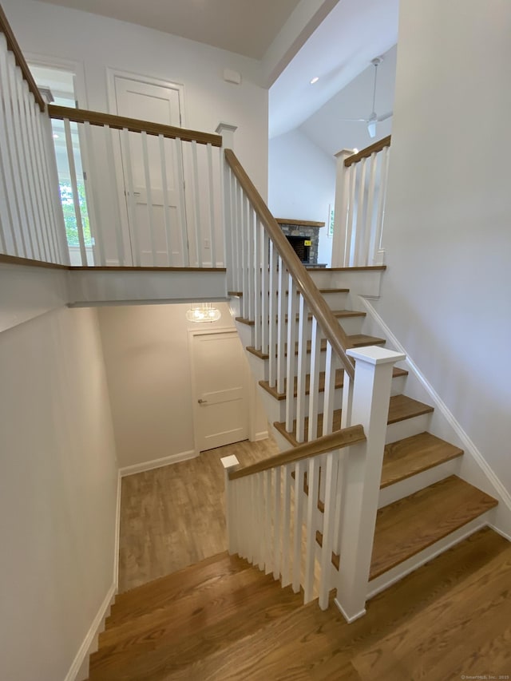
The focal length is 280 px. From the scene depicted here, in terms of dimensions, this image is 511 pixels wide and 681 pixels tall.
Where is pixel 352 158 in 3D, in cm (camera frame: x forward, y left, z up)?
(236, -82, 153)

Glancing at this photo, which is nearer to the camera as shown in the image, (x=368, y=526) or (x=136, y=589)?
(x=368, y=526)

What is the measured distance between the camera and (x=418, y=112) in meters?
1.81

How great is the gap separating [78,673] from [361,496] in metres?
1.51

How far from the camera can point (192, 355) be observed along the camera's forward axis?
382cm

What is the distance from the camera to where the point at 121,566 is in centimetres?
259

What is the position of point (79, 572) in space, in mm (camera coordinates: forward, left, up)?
(1493, 937, -1233)

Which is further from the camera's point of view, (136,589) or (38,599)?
(136,589)

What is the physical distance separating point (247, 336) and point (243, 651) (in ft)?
4.99

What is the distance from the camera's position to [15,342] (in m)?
1.01

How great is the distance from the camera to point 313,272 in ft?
8.40

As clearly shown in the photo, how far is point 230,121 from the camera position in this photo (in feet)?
9.96

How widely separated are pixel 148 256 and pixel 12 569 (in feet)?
8.04

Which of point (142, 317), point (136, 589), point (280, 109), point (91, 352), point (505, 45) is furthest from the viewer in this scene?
point (280, 109)

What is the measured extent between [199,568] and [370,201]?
10.2ft

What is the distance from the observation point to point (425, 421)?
5.92ft

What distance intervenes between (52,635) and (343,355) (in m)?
1.54

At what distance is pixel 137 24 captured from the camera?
101 inches

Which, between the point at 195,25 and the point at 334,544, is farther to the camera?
the point at 195,25

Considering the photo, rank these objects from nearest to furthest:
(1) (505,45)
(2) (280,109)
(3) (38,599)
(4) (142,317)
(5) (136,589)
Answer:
(3) (38,599) → (1) (505,45) → (5) (136,589) → (4) (142,317) → (2) (280,109)

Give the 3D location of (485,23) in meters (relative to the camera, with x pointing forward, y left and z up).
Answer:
(1.46, -1.19, 1.64)

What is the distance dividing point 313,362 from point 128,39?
11.4 ft

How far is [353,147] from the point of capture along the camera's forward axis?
17.8 feet
